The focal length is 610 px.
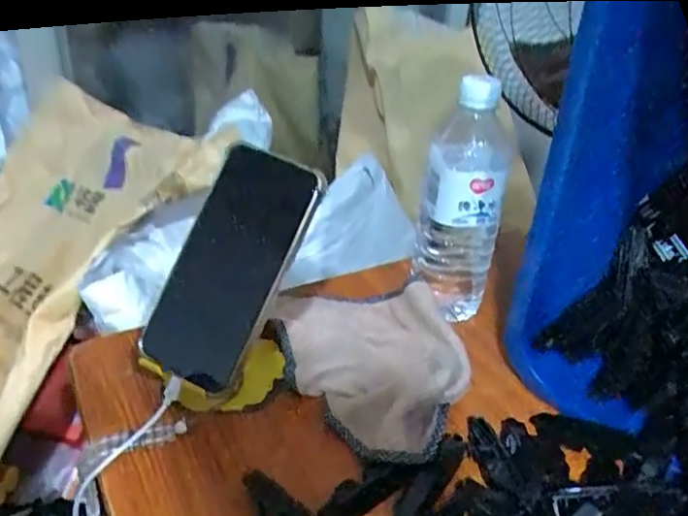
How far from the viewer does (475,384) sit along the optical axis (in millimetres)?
478

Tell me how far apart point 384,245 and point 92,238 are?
1.517 feet

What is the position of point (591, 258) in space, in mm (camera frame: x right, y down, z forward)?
(192, 0, 474)

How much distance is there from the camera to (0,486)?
71.3 cm

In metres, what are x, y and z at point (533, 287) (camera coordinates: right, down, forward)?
(0.143, 0.022, 0.461)

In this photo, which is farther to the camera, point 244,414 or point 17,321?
point 17,321

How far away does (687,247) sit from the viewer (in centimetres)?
50.3

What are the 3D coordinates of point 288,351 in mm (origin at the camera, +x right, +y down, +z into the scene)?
(-44, 75, 487)

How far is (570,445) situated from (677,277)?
17.0cm

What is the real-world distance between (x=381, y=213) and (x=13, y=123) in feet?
2.460

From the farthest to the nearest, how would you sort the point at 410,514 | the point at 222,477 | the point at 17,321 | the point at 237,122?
1. the point at 237,122
2. the point at 17,321
3. the point at 222,477
4. the point at 410,514

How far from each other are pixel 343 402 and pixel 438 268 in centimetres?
15.9

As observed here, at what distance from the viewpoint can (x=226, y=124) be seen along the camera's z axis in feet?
3.885

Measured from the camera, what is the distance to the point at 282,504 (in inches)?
14.61

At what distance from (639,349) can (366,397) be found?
0.716ft

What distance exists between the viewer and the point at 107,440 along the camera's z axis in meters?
0.408

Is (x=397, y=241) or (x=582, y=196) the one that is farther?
(x=397, y=241)

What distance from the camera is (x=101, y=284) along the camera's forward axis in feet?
1.905

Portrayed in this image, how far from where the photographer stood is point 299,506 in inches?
14.63

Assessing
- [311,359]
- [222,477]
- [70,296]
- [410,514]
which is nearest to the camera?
[410,514]

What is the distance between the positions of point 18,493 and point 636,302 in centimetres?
70.1

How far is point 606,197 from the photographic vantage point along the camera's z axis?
44.4 cm

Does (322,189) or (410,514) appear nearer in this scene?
(410,514)
